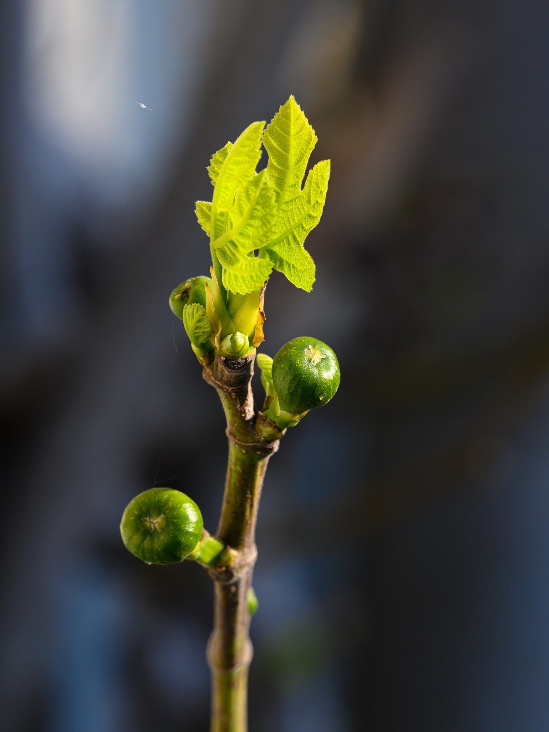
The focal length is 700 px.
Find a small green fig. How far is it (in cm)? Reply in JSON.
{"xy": [161, 525], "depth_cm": 16.1}
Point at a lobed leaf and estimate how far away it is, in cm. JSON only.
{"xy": [291, 195], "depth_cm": 14.3}
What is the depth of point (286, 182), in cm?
14.2
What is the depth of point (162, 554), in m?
0.161
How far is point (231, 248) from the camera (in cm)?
13.7
